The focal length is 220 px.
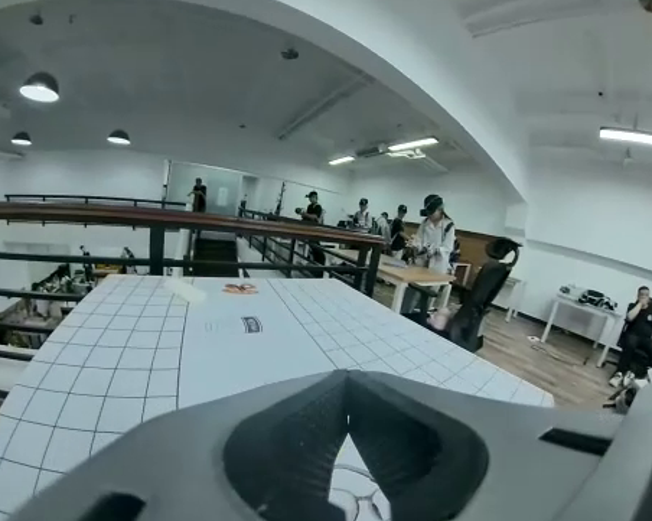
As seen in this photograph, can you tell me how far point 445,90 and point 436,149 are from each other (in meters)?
3.512

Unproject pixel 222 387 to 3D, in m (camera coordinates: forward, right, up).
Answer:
(0.317, -0.174, -0.209)

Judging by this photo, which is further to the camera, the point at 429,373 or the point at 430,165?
the point at 430,165

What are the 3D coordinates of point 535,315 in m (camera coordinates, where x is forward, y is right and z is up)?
(2.659, 3.486, -0.925)

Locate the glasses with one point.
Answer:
(367, 501)

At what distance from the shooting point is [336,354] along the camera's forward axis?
472 mm

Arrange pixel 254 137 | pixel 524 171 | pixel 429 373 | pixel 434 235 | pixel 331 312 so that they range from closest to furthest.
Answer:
pixel 429 373, pixel 331 312, pixel 434 235, pixel 524 171, pixel 254 137

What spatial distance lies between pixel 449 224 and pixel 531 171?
277.9cm

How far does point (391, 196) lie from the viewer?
565.3 cm

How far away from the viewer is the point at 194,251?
5.142 meters

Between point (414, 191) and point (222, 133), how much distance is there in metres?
5.024

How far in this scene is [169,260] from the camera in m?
0.888

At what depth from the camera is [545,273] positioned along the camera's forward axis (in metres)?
2.592

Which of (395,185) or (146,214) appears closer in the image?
(146,214)

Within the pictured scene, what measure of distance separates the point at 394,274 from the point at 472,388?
1212 mm

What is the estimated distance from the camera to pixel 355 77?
8.598ft

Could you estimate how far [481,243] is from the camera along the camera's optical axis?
3.720 metres

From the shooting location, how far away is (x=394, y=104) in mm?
3253
